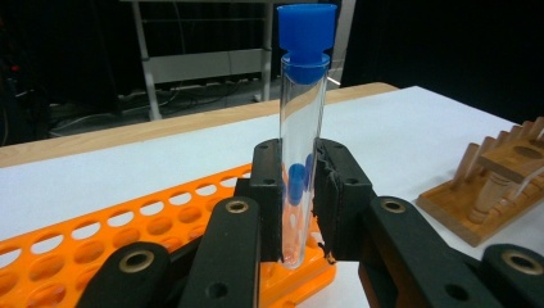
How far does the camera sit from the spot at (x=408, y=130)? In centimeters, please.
The z-distance from the camera to the spot at (x=408, y=130) is 45.9 cm.
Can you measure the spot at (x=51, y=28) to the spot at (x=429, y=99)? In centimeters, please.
A straight line from the spot at (x=51, y=28) to the spot at (x=429, y=99) would be 175.7 cm long.
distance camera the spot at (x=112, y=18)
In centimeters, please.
In this image, the depth of the spot at (x=112, y=18) is roughly 175.8 cm.
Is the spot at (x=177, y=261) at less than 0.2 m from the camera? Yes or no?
Yes.
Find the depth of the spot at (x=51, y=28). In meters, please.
The spot at (x=51, y=28) sits 1.413 m from the camera.
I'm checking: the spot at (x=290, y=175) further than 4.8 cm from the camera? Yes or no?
Yes.
